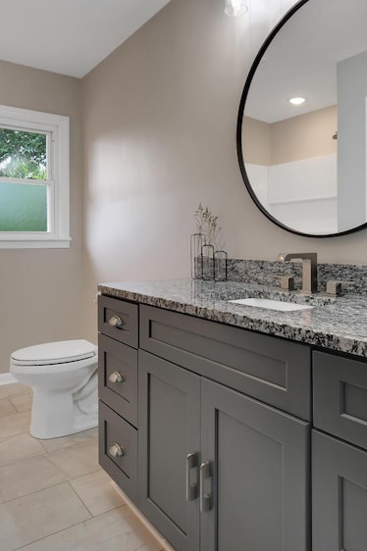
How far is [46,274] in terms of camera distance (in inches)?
146

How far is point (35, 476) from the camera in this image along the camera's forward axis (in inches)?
85.5

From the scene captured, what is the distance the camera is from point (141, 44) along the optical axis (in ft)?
9.24

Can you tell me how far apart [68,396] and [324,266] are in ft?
5.76

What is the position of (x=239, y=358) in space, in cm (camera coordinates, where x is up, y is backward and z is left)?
(-21, -115, -15)

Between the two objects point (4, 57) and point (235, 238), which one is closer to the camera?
point (235, 238)

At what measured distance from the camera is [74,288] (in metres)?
3.84

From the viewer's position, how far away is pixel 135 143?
116 inches

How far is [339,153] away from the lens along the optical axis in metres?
1.55

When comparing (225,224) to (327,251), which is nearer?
(327,251)

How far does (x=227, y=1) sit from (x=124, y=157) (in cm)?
140

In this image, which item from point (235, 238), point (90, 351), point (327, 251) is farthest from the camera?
point (90, 351)

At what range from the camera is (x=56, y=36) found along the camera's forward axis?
9.82ft

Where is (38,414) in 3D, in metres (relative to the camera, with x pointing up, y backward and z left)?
(-0.80, -2.62, 0.83)

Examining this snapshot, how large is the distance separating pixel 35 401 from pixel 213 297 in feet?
5.26

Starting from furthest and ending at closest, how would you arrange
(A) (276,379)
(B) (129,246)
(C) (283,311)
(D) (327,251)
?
(B) (129,246)
(D) (327,251)
(C) (283,311)
(A) (276,379)

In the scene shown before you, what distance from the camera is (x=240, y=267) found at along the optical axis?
204cm

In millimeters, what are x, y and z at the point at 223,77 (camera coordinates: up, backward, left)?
(984, -2107, -199)

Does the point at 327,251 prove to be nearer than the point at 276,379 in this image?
No

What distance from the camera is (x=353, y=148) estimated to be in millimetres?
1494

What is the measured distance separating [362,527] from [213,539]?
0.58 metres

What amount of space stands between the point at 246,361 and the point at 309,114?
1.05m

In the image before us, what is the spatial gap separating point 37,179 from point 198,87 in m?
1.92
